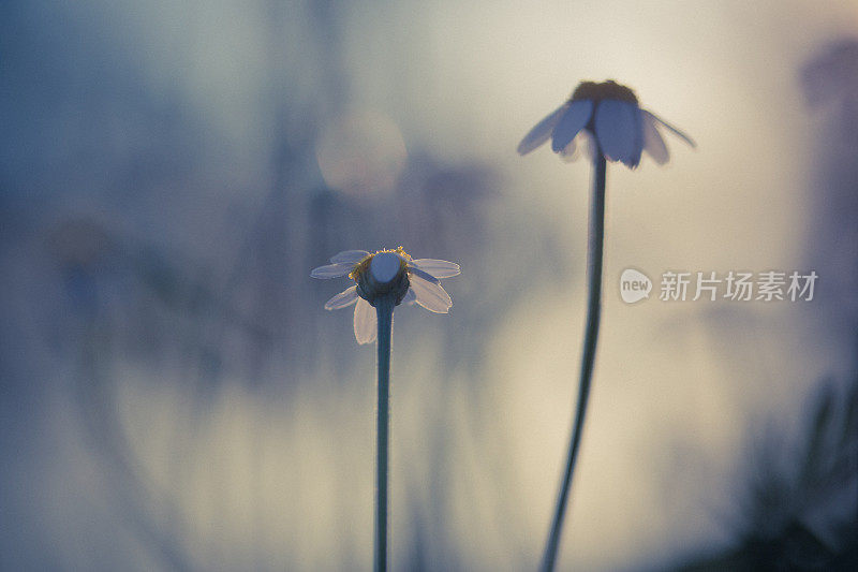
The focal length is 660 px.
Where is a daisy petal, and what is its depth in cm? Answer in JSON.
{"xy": [620, 131], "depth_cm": 7.8}
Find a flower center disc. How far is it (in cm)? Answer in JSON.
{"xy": [604, 91], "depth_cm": 8.2}
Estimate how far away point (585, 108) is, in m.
0.082
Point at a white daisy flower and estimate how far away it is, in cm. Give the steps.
Position in the image: (604, 126)
Endpoints: (537, 123), (694, 143)
Apparent size = sqrt((694 - 537)**2 + (143 - 123)**2) = 158 px
Physical size ~ 2.0 cm
Distance from the camera = focal length * physical size / apparent size = 660 * 2.0 / 158 = 8.4 cm
